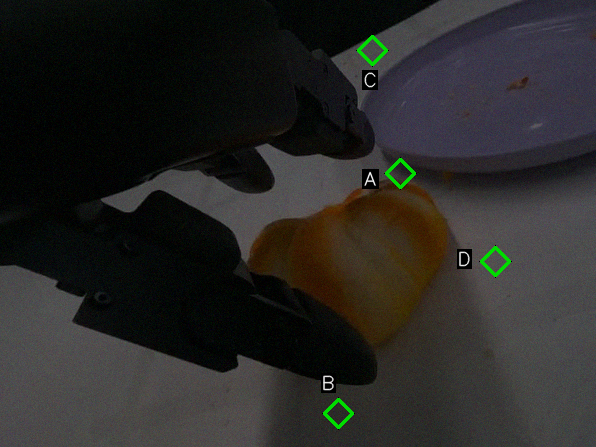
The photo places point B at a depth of 0.15 m.
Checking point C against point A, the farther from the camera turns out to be point C.
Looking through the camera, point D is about 0.17 m away.
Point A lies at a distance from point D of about 0.10 m.
